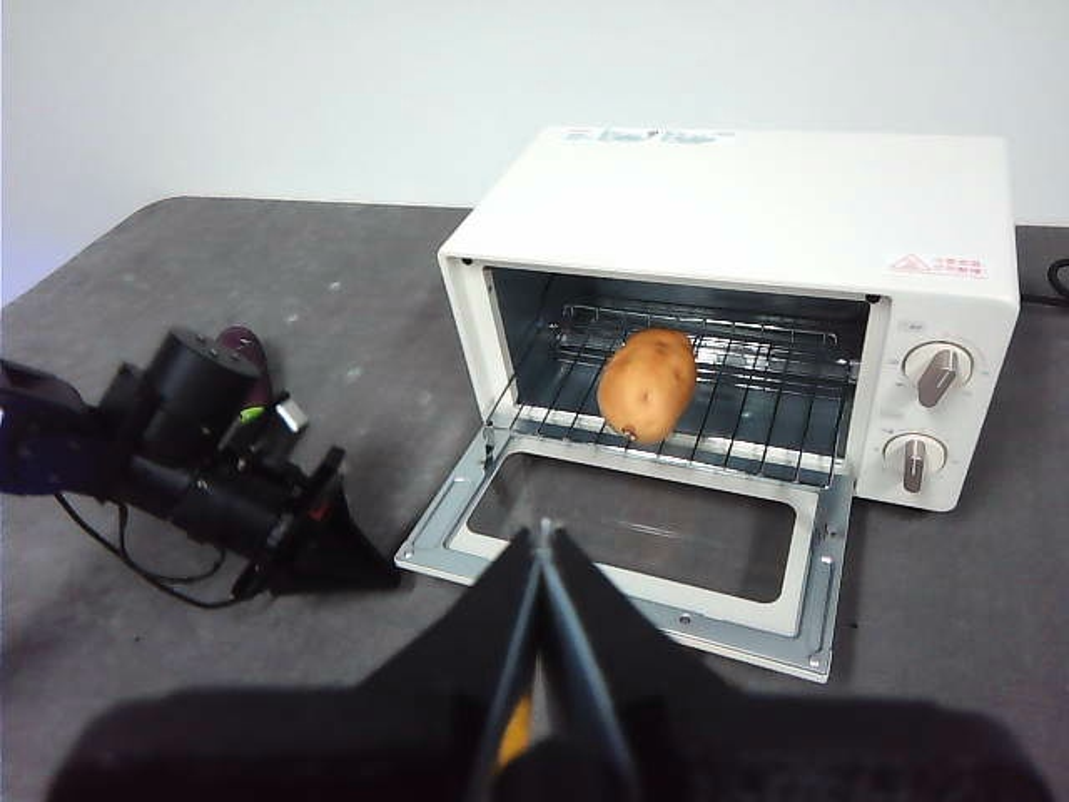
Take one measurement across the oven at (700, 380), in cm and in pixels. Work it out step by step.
Physical size ~ 35.5 cm
Endpoints: (463, 347), (981, 421)
Size in the image = sqrt((981 - 463)**2 + (421 - 347)**2) = 523 px
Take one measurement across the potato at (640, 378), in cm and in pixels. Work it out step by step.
Physical size ~ 5.9 cm
Endpoints: (610, 363), (688, 402)
Size in the image = sqrt((688 - 610)**2 + (402 - 363)**2) = 87 px
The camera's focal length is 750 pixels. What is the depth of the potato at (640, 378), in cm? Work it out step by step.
Depth = focal length * physical size / size in the image = 750 * 5.9 / 87 = 50.9 cm
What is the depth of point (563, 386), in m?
0.655
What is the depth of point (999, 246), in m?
0.439
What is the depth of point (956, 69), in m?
0.717
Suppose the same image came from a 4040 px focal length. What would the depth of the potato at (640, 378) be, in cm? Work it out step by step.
Depth = focal length * physical size / size in the image = 4040 * 5.9 / 87 = 274.0 cm
